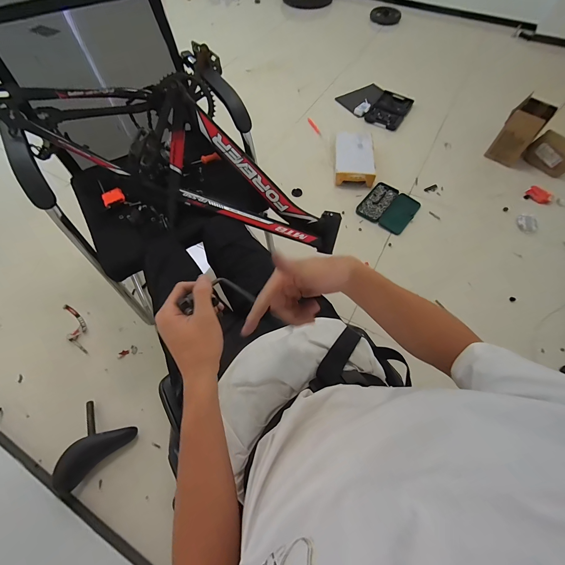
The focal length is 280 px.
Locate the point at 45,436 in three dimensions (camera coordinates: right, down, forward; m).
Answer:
(-0.772, 0.503, 0.920)

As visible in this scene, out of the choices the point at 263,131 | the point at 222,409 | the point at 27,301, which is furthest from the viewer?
the point at 263,131

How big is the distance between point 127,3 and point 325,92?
4.142 ft

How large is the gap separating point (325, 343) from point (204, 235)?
417mm

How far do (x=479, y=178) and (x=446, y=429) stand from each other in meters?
1.67

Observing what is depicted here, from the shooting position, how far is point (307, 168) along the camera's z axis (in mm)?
1542

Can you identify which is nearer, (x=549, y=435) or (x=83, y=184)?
(x=549, y=435)

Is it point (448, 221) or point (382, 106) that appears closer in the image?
point (448, 221)

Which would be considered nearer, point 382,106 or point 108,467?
point 108,467

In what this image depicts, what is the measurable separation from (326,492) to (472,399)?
6.44 inches

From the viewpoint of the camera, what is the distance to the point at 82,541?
2.324ft

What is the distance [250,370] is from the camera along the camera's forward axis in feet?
1.41

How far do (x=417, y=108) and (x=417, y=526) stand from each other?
6.796 ft

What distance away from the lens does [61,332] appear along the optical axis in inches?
42.38

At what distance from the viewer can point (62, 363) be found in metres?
1.02

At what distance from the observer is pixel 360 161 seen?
1462 millimetres

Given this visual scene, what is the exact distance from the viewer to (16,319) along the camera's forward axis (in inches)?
43.89

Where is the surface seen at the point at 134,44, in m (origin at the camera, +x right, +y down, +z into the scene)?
(-0.558, -0.898, 1.063)

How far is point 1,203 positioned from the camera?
1.38 meters

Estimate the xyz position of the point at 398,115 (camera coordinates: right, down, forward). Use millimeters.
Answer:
(675, -971, 1642)

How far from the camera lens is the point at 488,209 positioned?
1.41m

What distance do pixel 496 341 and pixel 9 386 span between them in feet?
6.05

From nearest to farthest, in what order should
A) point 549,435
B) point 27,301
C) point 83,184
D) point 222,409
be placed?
point 549,435 → point 222,409 → point 83,184 → point 27,301
